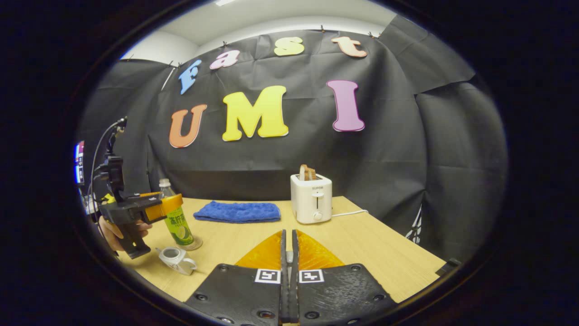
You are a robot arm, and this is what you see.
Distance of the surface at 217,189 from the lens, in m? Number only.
0.688
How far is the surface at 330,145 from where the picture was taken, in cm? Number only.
63.1
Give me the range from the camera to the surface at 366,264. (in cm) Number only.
20.8
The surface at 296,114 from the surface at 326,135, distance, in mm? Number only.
180
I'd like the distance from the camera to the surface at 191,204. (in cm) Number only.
60.1
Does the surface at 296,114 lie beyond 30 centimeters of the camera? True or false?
true
